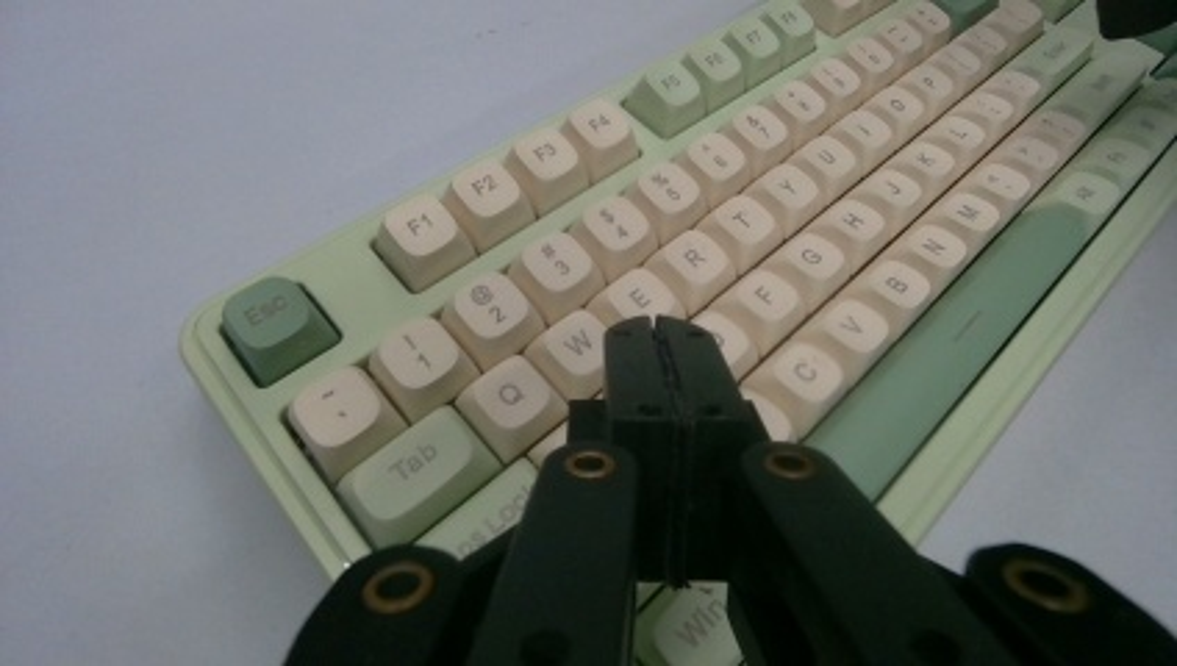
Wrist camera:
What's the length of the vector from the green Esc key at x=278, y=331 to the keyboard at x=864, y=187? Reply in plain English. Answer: I get 6.0 inches.
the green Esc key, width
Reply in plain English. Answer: It's about 0.7 inches across.
